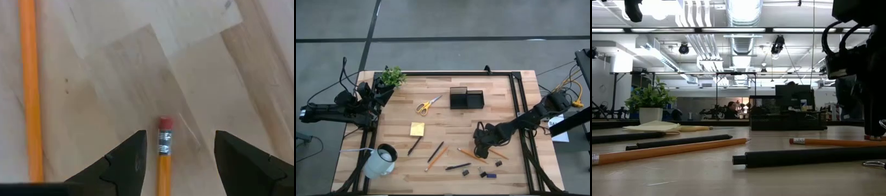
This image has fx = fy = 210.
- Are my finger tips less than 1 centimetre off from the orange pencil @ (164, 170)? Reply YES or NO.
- NO.
